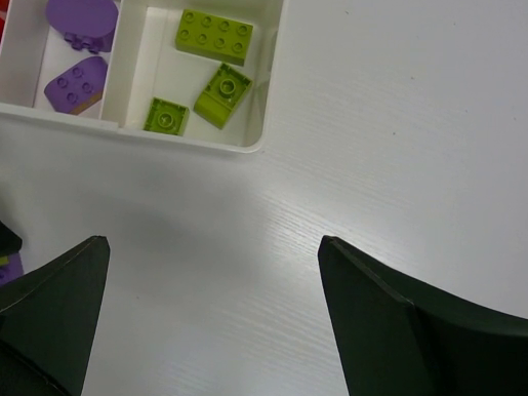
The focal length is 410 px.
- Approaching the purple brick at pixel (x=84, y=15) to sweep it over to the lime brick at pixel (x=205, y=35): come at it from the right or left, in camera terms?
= left
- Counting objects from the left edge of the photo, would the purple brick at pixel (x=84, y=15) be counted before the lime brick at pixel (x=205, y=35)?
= yes
